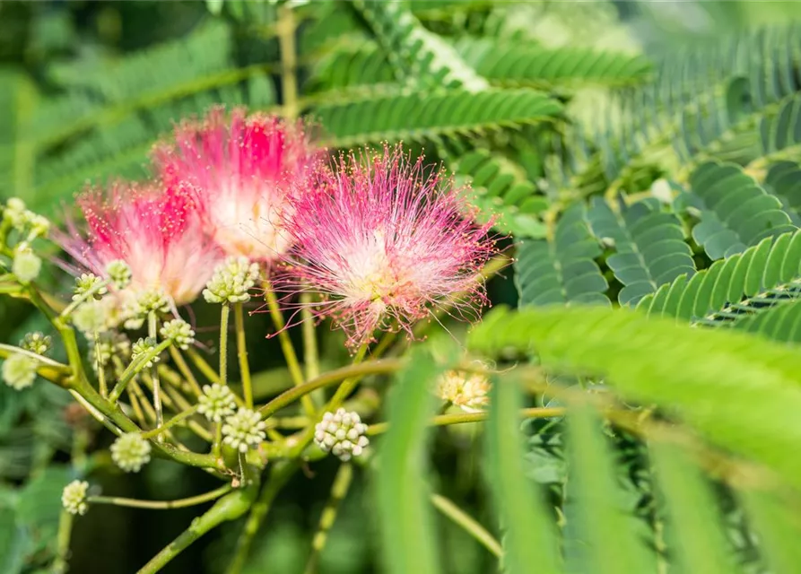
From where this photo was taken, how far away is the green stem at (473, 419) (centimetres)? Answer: 22.8 centimetres.
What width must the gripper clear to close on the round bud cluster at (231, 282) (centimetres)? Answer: 1.4 centimetres.
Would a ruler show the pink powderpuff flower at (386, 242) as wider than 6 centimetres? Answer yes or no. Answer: No.
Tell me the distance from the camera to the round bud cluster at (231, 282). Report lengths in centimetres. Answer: 25.0 centimetres.
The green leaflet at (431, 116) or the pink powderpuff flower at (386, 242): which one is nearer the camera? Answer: The pink powderpuff flower.
